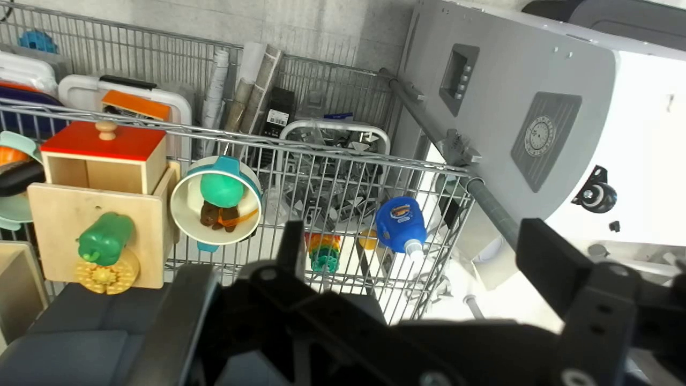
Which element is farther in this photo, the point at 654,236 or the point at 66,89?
the point at 66,89

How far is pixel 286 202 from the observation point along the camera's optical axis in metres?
1.107

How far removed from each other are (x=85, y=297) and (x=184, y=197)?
22.1cm

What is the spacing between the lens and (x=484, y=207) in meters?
0.580

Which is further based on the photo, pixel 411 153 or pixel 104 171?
pixel 411 153

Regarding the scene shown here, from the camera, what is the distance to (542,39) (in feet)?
1.772

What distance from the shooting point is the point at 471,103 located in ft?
2.350

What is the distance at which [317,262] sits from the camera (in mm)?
1272

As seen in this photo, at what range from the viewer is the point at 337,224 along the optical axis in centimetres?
118.2

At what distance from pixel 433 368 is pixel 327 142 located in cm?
102.3

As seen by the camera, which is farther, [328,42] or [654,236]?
[328,42]

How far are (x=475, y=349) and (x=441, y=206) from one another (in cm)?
62.3

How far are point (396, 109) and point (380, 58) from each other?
0.186 meters

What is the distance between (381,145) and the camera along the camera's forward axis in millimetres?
1102

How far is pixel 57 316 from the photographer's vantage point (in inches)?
22.22

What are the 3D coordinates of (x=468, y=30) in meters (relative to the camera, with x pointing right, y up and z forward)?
(0.248, 0.317, 0.769)

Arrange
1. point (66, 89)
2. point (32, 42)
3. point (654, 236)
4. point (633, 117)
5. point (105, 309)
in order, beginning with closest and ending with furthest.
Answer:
point (633, 117) → point (654, 236) → point (105, 309) → point (66, 89) → point (32, 42)

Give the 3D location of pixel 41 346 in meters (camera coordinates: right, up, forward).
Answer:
(-0.393, -0.201, 0.515)

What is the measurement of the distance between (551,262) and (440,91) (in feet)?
2.580

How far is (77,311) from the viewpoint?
1.875 feet

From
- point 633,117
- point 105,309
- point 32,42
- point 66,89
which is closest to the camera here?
point 633,117

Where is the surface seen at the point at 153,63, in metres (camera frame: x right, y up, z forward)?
(-0.517, 0.354, 1.076)
